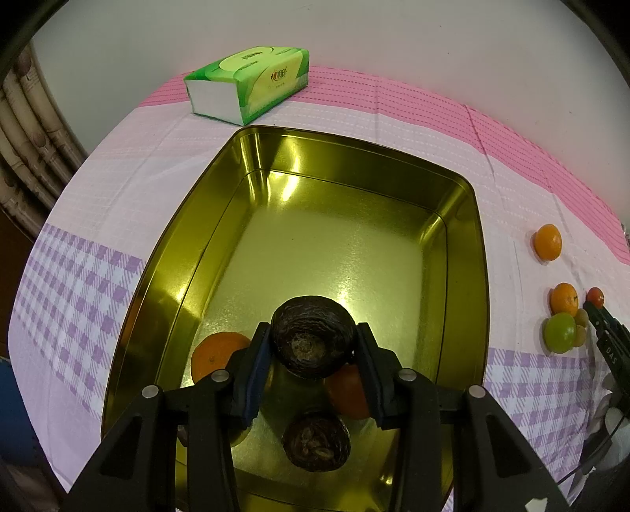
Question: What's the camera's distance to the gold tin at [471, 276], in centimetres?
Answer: 12.4cm

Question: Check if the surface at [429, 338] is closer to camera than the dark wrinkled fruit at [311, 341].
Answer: nope

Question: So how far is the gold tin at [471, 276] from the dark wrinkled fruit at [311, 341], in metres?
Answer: 0.101m

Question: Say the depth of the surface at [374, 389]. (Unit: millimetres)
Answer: 74mm

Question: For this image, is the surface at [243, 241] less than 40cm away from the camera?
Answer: yep

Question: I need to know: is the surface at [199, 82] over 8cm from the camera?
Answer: yep

